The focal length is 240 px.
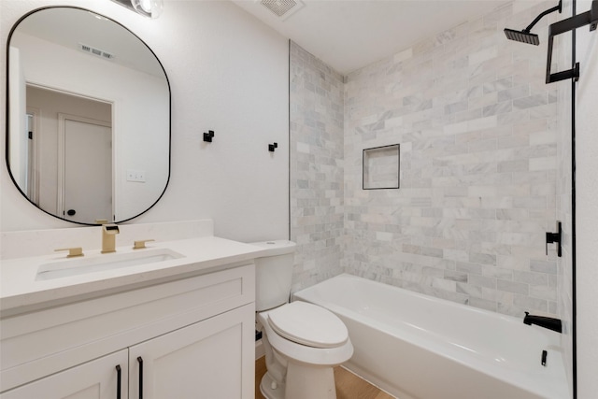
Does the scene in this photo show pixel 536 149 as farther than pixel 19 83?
Yes

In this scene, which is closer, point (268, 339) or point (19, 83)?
point (19, 83)

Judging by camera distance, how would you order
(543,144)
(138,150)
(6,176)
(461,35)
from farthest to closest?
(461,35), (543,144), (138,150), (6,176)

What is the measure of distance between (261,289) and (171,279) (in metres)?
0.72

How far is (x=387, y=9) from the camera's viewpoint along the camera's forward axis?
1663 millimetres

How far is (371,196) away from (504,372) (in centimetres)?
147

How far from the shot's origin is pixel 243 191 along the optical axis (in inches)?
66.6

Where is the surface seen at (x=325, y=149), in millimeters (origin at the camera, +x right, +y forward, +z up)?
(253, 2303, 470)

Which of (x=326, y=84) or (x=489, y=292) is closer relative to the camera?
(x=489, y=292)

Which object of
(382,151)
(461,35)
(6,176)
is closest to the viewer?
(6,176)

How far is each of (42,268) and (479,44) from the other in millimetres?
2688

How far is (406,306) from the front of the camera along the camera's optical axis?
197 cm

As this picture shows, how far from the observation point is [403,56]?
2086 millimetres

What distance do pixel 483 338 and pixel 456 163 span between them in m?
1.21

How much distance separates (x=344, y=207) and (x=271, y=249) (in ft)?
4.14

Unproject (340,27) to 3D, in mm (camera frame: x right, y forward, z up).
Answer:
(314, 1833, 1300)

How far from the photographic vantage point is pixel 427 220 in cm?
194

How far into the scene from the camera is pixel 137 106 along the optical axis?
1.24 meters

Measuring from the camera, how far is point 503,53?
5.31 ft

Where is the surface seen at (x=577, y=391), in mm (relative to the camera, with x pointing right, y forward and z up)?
(946, 822, -653)

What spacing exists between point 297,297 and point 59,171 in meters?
1.62

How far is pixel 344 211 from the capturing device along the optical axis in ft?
8.20

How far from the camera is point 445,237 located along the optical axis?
6.09 ft
